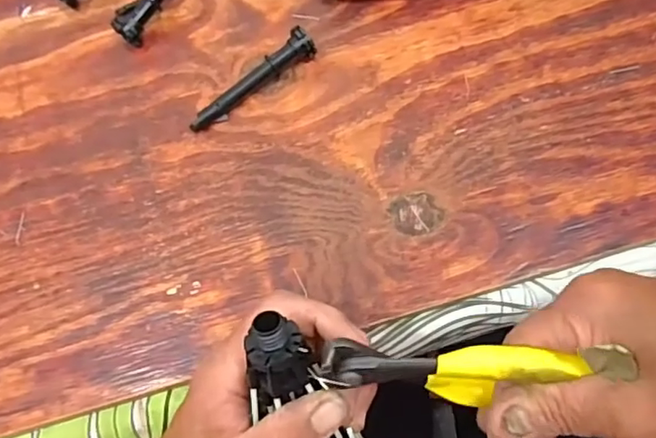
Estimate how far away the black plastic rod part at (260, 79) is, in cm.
37.8
